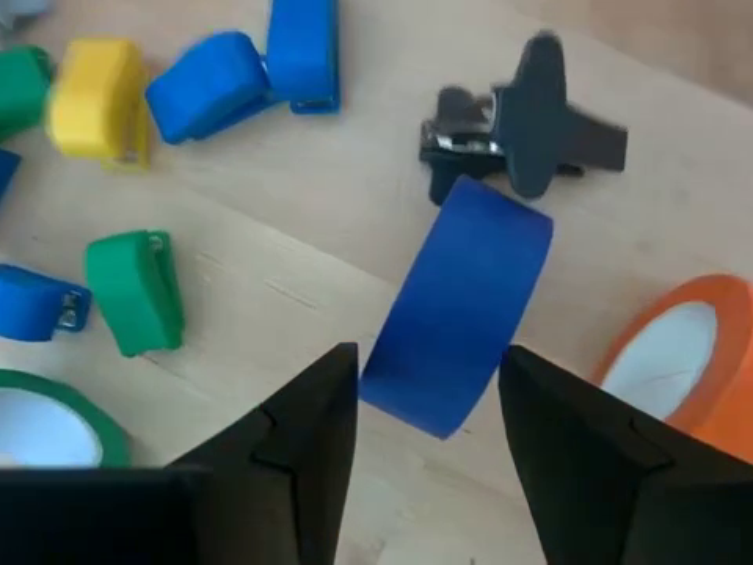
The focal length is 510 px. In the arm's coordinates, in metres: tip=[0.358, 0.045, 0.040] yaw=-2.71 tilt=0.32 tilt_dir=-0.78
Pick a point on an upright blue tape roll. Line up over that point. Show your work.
Upright blue tape roll: at (454, 306)
Going straight down, the gripper lands at: (436, 368)
Offset right in the image ≈ 0.003 m
Offset up in the image ≈ 0.014 m
Image right, in the arm's axes = (cos(yaw), sin(yaw)) = (cos(-2.71), sin(-2.71)) = (-0.908, -0.418)
Image up, in the arm's axes = (-sin(yaw), cos(yaw)) = (0.418, -0.908)
Move = offset right × image right + offset up × image up = 0.003 × (-0.908, -0.418) + 0.014 × (0.418, -0.908) = (0.003, -0.014) m
New position = tip + move = (0.358, 0.045) + (0.003, -0.014) = (0.361, 0.031) m
Length of the move = √(0.003² + (-0.014)²) = 0.014 m
Lined up before moving (within 0.02 m)? 0.014 < 0.02, so yes
